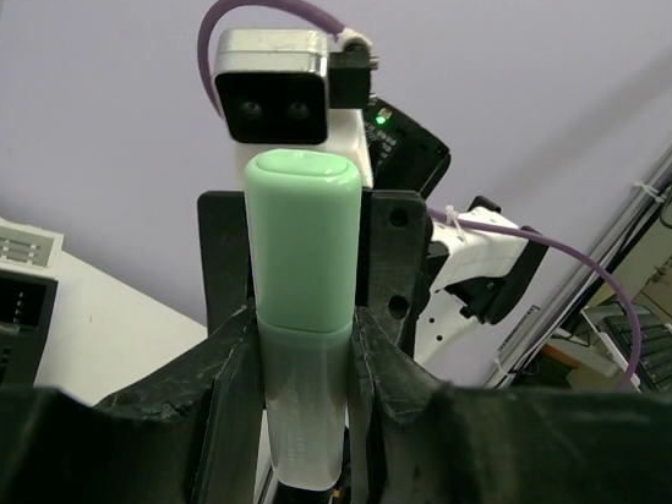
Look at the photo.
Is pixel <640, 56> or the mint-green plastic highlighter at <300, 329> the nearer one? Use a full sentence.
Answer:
Comparing pixel <640, 56> and the mint-green plastic highlighter at <300, 329>, the smaller distance from the camera belongs to the mint-green plastic highlighter at <300, 329>.
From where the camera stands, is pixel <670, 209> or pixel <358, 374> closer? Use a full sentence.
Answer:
Of pixel <670, 209> and pixel <358, 374>, the shallower in depth is pixel <358, 374>.
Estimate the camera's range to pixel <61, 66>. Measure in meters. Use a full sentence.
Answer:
By my estimate, pixel <61, 66> is 0.767 metres from the camera.
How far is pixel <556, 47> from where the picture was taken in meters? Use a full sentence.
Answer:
In this image, the depth of pixel <556, 47> is roughly 0.657 metres.
